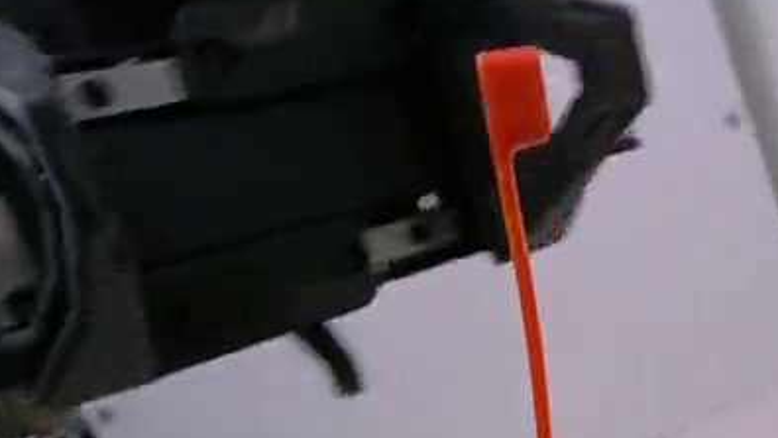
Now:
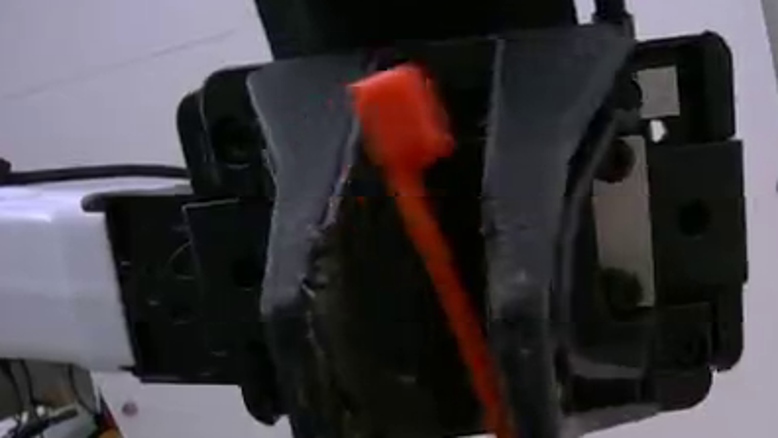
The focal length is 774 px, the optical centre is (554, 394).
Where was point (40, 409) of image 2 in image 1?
out of view
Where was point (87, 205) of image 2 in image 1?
moved
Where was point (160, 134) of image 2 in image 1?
hidden
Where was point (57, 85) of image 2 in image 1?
out of view
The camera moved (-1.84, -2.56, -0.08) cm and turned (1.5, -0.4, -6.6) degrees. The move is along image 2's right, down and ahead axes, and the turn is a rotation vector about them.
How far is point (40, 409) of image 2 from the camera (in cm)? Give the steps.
In image 1: out of view, so can't triangulate
Depth ≈ 174.0 cm
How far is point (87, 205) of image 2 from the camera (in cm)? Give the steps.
In image 1: it moved, so can't triangulate
Depth ≈ 22.0 cm
